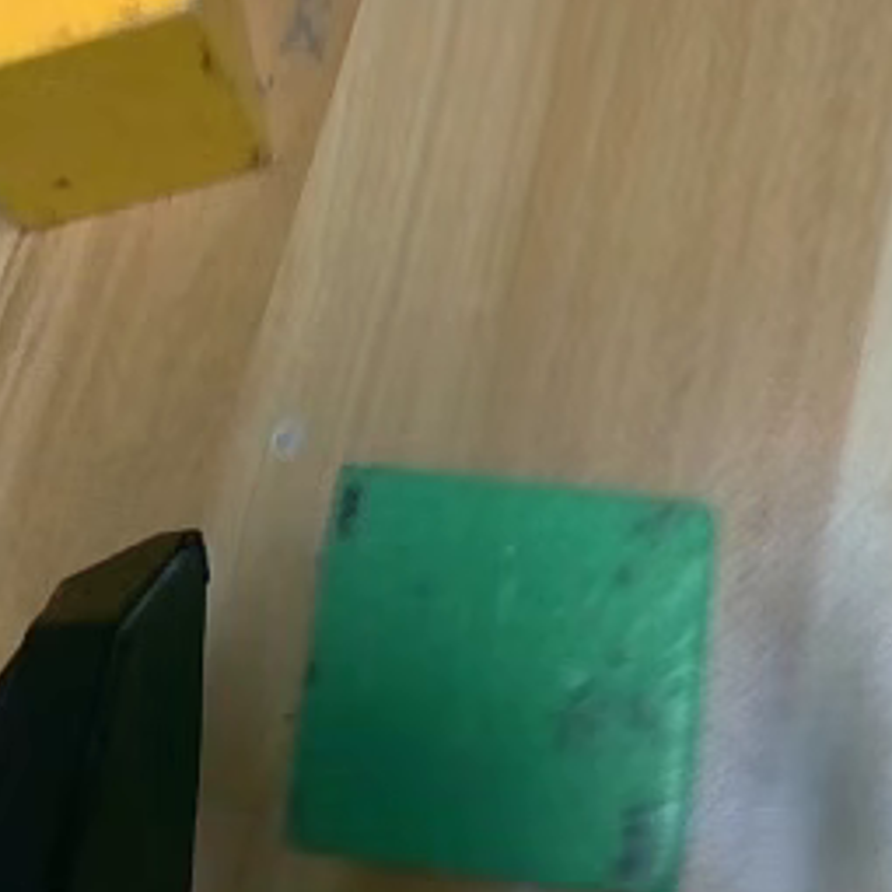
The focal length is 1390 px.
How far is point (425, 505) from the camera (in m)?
0.18
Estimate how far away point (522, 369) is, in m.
0.18
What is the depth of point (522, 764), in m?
0.17
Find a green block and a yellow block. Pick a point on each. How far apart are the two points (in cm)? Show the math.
Green block: pixel (508, 638), depth: about 17.3 cm
Yellow block: pixel (64, 19), depth: about 16.2 cm
Difference in the image plane: about 9.1 cm
Depth difference = 17.3 - 16.2 = 1.1 cm
Straight-line distance = sqrt(difference in the image plane^2 + depth difference^2) = sqrt(9.1^2 + 1.1^2) = 9.2 cm
